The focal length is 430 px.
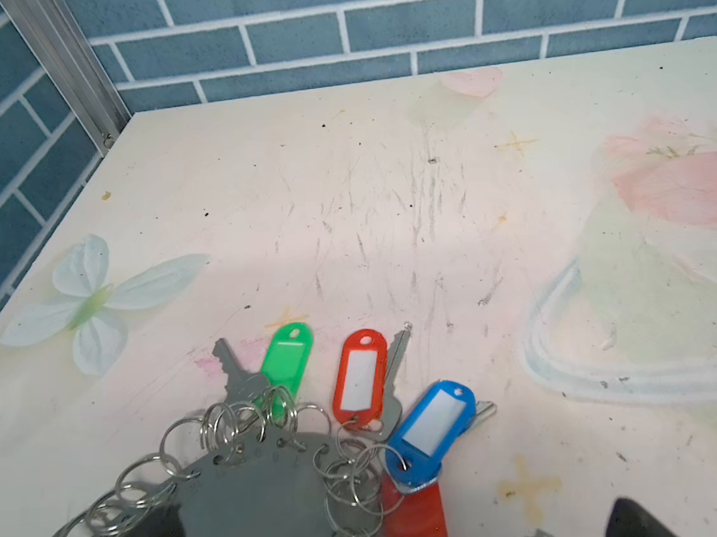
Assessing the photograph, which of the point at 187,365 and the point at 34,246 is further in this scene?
the point at 34,246

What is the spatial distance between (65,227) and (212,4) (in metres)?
0.22

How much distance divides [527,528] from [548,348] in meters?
0.07

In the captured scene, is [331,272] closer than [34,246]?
Yes

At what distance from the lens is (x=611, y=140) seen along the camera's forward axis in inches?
11.16

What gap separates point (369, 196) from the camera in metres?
0.29

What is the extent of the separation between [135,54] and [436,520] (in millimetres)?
454

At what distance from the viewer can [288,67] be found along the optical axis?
424 millimetres

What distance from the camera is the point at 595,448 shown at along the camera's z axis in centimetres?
16.4

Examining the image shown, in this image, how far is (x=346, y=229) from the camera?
27.3 centimetres

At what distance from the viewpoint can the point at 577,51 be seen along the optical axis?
0.39 meters

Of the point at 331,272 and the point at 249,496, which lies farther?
the point at 331,272

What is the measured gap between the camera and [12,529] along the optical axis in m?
0.19

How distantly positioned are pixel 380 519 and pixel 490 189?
19.4cm

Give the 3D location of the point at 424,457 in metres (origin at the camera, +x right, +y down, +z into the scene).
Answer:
(0.027, 0.071, 0.169)

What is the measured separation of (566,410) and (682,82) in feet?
0.94

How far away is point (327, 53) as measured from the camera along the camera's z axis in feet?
1.35

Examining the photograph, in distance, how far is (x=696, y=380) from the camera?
6.81 inches

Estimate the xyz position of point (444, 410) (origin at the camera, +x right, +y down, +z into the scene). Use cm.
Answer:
(3.8, 5.8, 18.5)

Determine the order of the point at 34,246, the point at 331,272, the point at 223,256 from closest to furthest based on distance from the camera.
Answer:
the point at 331,272, the point at 223,256, the point at 34,246

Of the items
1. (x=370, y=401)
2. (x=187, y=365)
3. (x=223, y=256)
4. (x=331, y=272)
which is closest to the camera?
(x=370, y=401)

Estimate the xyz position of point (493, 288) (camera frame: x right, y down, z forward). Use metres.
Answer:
(0.073, 0.011, 0.224)

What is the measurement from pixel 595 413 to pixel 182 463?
0.18 m
